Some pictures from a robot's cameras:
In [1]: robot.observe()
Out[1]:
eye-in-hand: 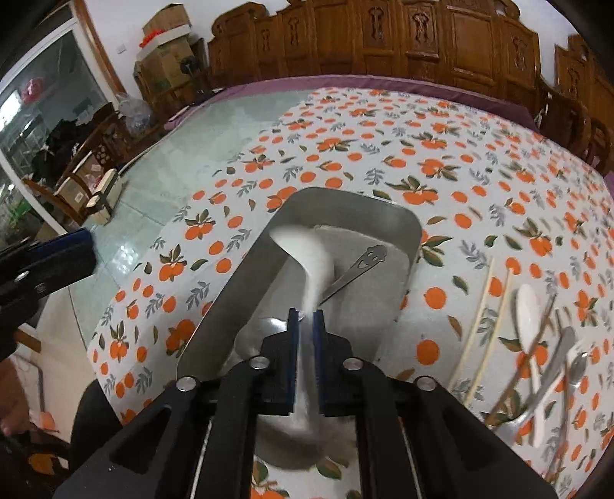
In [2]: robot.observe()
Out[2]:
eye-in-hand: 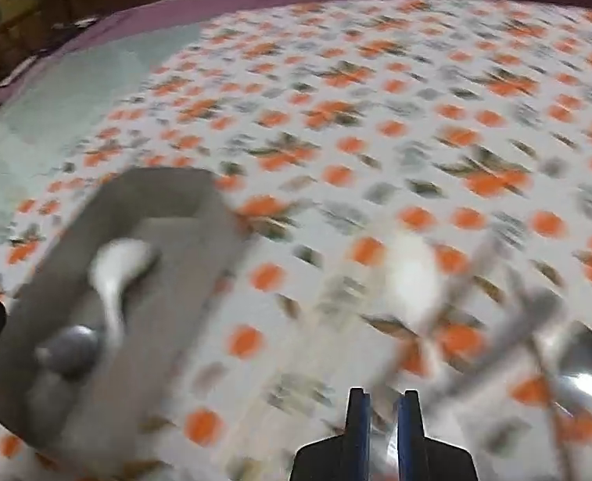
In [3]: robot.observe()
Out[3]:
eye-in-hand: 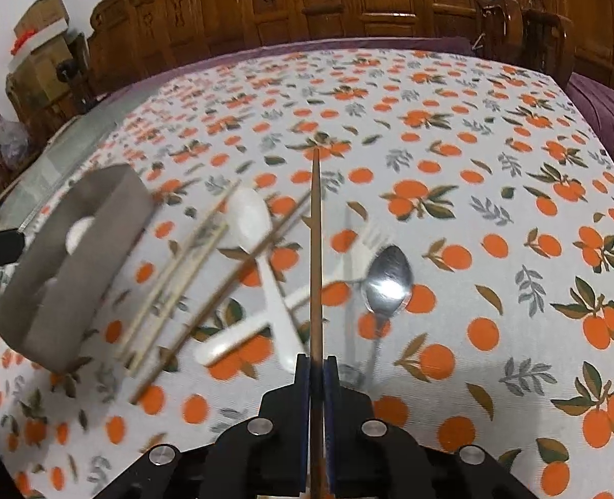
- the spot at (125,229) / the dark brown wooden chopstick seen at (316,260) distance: 21cm
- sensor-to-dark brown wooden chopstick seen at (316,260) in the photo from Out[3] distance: 15cm
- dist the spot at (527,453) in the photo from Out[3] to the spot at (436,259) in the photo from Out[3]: 14cm
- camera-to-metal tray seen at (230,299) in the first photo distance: 18cm
